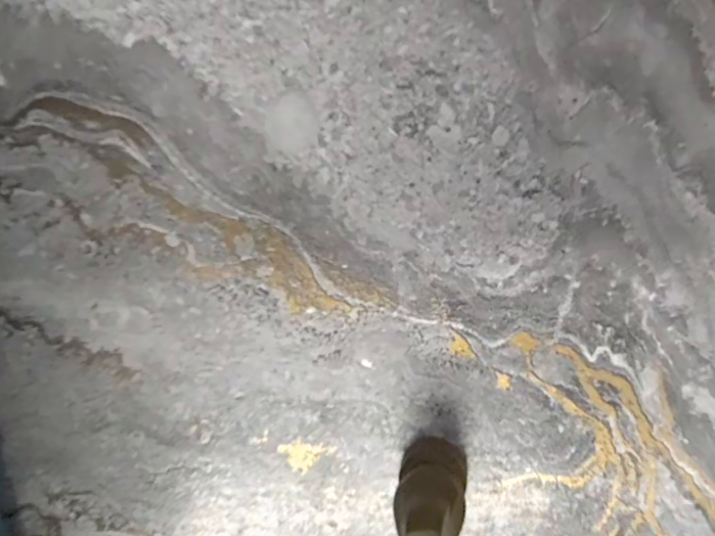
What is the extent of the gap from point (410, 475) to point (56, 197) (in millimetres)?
101

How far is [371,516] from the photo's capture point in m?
0.17

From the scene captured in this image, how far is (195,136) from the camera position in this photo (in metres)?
0.16

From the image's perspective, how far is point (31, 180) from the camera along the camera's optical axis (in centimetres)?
17.0

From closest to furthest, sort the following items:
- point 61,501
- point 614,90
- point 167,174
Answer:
point 614,90 < point 167,174 < point 61,501

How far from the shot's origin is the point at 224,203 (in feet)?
0.54

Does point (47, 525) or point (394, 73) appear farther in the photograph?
point (47, 525)

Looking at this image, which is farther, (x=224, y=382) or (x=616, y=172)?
(x=224, y=382)

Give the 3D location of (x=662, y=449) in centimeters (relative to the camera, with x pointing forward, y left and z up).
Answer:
(15.8, -7.4, -4.1)

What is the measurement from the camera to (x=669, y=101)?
143 millimetres

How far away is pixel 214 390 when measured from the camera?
17.3 centimetres

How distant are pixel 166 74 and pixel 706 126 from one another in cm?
12.1

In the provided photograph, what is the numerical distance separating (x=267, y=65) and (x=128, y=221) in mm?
47

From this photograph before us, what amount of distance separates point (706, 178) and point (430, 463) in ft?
0.29

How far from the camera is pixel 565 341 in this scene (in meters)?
0.16

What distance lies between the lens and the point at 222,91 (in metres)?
0.16

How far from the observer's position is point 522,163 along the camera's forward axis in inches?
5.94

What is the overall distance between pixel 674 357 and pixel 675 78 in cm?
6.0

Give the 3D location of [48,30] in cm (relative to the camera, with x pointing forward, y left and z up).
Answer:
(16.3, 6.7, 4.9)

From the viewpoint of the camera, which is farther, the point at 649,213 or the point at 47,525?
the point at 47,525

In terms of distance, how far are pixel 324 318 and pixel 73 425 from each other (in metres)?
0.07

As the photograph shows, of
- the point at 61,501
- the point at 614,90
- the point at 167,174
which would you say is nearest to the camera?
the point at 614,90

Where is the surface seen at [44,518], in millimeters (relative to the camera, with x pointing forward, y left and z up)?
(187, 77, -59)
